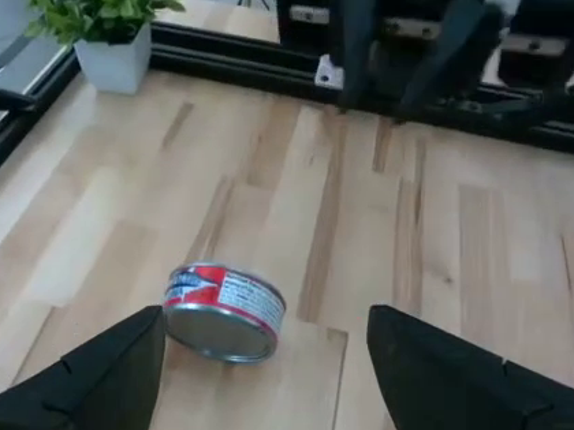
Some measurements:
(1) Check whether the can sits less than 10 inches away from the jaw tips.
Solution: yes
